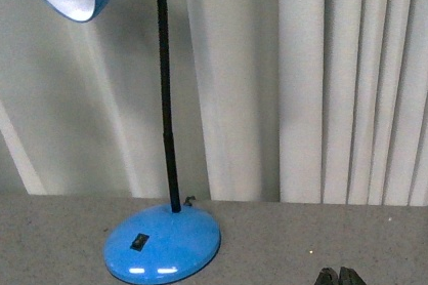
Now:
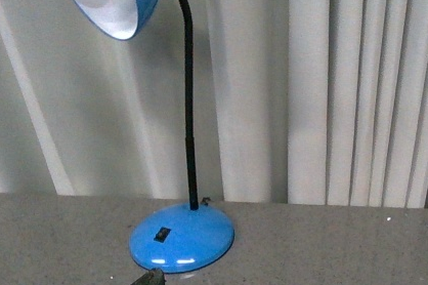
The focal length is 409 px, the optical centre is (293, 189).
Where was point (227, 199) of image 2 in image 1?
[214, 198]
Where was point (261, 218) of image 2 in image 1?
[251, 220]
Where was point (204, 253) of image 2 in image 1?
[187, 261]
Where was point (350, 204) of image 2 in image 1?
[348, 203]
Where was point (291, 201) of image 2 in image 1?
[283, 199]
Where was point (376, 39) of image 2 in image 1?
[378, 20]
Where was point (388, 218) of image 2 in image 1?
[389, 218]
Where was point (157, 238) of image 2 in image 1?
[133, 246]
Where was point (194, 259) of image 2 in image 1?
[176, 269]
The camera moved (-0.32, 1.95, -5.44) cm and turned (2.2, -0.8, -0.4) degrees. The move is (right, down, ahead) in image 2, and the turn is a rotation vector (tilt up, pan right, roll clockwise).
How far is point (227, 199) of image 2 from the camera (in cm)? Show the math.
In image 1: (214, 198)
Lens distortion: small
With the camera's turn undone = (214, 198) rotated by (-2.2, 0.8, 0.4) degrees = (220, 213)
Parallax in y = 213 − 199 = 14 px
Pixels from centre = 213 − 189 = 24 px
Depth = (focal length × move down − pixels from centre × move ahead) / parallax = (409 × 1.95 − 24 × (-5.44)) / 14 = (797.55 − (-130.56)) / 14 = 928.11 / 14 = 66.3 cm
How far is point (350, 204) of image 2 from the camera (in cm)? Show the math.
In image 1: (348, 203)
Lens distortion: small
With the camera's turn undone = (348, 203) rotated by (-2.2, 0.8, 0.4) degrees = (354, 219)
Parallax in y = 219 − 204 = 15 px
Pixels from centre = 219 − 189 = 30 px
Depth = (focal length × move down − pixels from centre × move ahead) / parallax = (409 × 1.95 − 30 × (-5.44)) / 15 = (797.55 − (-163.2)) / 15 = 960.75 / 15 = 64.0 cm
